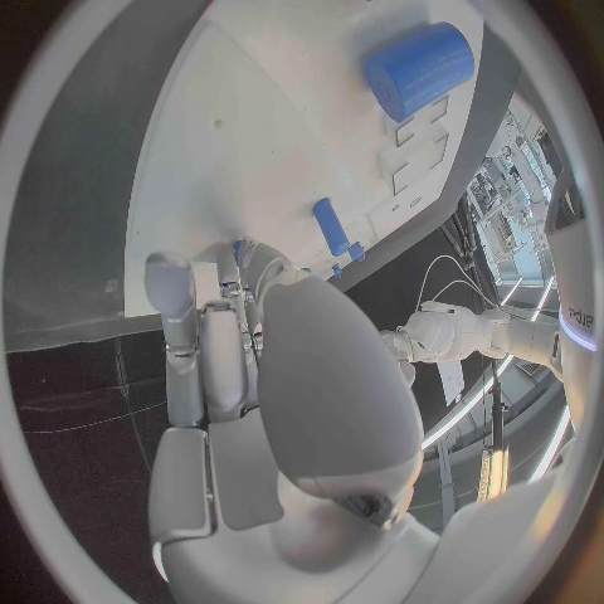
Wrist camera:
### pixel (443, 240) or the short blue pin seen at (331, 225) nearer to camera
the short blue pin seen at (331, 225)

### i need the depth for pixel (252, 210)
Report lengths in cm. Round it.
12cm

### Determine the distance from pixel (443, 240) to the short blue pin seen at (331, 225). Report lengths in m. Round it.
0.77m

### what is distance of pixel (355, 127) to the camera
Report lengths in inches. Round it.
4in

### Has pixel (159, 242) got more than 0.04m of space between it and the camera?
yes

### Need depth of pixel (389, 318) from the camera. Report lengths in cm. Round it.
70cm

